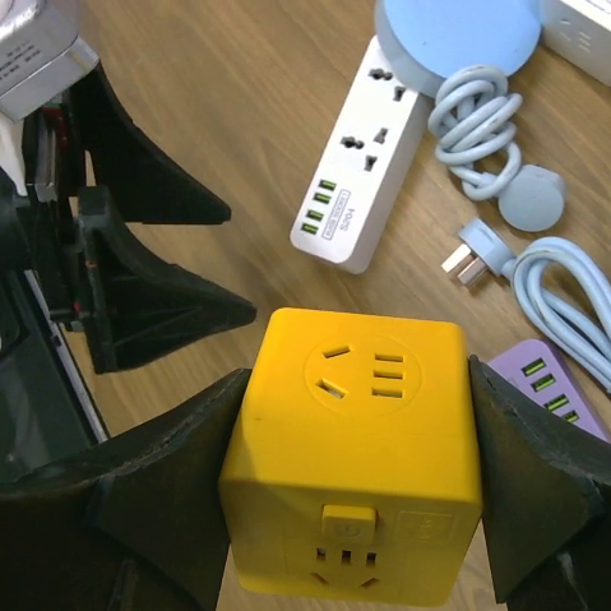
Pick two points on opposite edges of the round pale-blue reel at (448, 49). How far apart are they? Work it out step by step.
Real size ≈ 9.2 cm
Edges: (382, 49), (533, 49)
Size in pixels = 533 - 382 = 151 px
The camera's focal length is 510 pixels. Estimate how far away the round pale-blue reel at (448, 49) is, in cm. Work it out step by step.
Depth = focal length * real size / size in pixels = 510 * 9.2 / 151 = 31.1 cm
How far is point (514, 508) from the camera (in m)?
0.095
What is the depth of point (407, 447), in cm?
11.7
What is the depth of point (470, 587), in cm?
29.7
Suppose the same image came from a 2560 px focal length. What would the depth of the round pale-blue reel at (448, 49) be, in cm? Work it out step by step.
Depth = focal length * real size / size in pixels = 2560 * 9.2 / 151 = 156.0 cm
